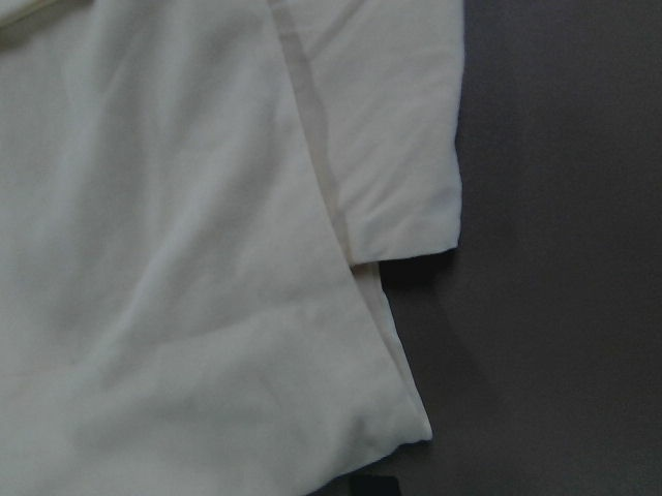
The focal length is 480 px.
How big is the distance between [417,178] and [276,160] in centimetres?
4.9

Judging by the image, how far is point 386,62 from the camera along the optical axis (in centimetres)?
16.2

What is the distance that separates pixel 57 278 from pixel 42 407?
50mm

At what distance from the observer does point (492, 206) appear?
164 millimetres

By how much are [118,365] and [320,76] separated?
0.418 feet

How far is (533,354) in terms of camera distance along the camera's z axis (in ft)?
0.543

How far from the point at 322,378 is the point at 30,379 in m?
0.110

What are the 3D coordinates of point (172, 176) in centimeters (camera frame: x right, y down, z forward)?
(-5.7, -2.5, 17.0)

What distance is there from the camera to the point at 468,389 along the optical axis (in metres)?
0.168

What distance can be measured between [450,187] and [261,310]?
79 millimetres

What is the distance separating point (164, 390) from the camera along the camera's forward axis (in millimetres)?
177

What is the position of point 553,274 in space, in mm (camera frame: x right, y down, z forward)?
(76, 10, 164)

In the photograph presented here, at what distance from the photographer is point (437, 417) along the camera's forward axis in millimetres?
170

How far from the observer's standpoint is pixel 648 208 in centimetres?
16.0

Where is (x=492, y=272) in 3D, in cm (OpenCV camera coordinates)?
(5.6, 0.9, 16.5)

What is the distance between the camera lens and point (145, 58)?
0.169m

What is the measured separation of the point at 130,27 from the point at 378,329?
0.138 m

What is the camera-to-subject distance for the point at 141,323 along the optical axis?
0.575 ft
